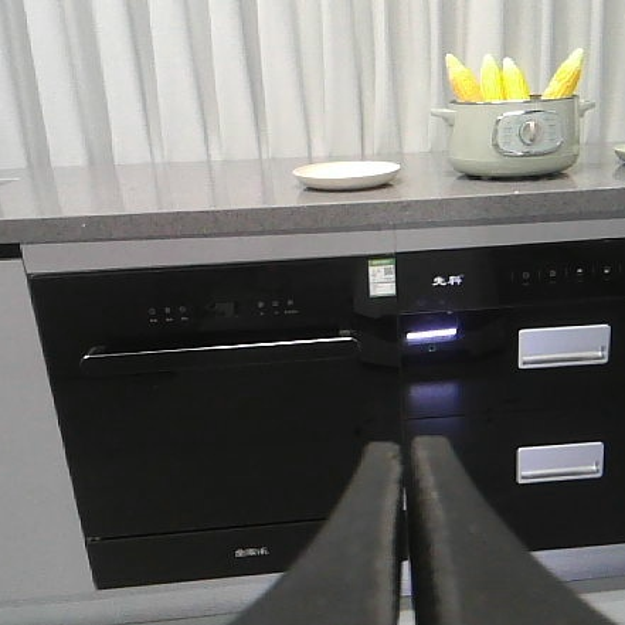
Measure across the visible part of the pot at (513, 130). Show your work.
True span ≈ 12.7 cm
Endpoints: (512, 100), (516, 177)
Apparent span = √((516 − 512)² + (177 − 100)²) = 77 px
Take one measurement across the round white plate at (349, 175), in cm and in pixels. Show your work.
True span ≈ 16.7 cm
Endpoints: (296, 175), (393, 175)
Apparent span = 393 − 296 = 97 px
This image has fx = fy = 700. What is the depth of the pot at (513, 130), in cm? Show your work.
Depth = focal length × true span ÷ apparent span = 700 × 12.7 ÷ 77 = 115.5 cm
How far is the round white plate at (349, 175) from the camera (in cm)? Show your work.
Depth = focal length × true span ÷ apparent span = 700 × 16.7 ÷ 97 = 120.5 cm
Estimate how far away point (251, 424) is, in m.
1.234
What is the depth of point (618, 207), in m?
1.157
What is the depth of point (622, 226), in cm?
118.0
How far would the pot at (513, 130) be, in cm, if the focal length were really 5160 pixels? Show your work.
Depth = focal length × true span ÷ apparent span = 5160 × 12.7 ÷ 77 = 851.1 cm
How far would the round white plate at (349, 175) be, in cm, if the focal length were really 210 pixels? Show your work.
Depth = focal length × true span ÷ apparent span = 210 × 16.7 ÷ 97 = 36.2 cm
